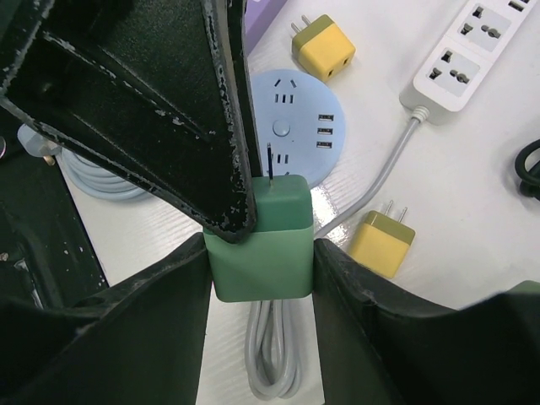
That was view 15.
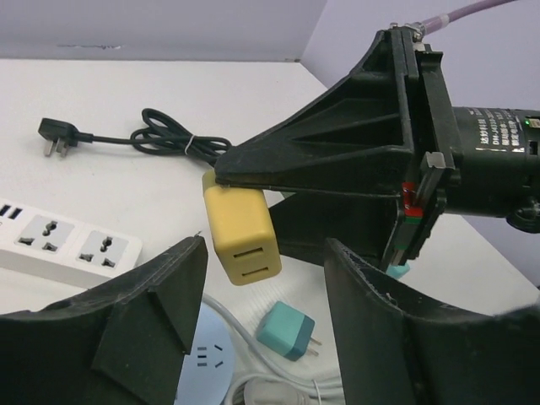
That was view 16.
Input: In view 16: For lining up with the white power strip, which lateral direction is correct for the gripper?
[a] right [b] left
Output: b
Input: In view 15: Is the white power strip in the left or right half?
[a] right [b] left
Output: a
